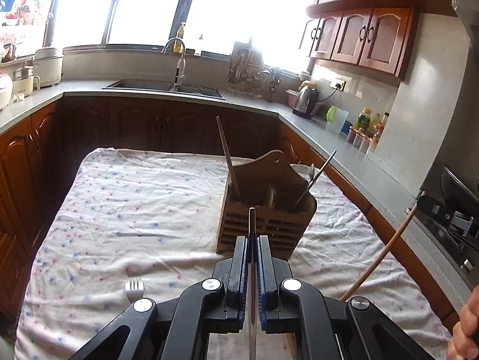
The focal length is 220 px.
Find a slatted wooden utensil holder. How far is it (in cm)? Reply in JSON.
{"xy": [283, 226], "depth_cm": 35.9}
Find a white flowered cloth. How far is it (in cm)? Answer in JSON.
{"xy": [141, 213], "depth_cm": 40.8}
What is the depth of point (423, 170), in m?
0.724
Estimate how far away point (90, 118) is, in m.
1.056
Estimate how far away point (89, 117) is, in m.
1.047
